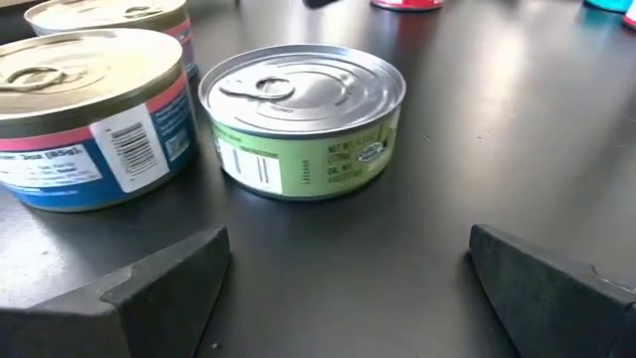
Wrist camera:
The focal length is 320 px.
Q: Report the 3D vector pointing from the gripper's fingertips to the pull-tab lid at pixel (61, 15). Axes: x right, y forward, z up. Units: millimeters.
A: (-154, 67, 111)
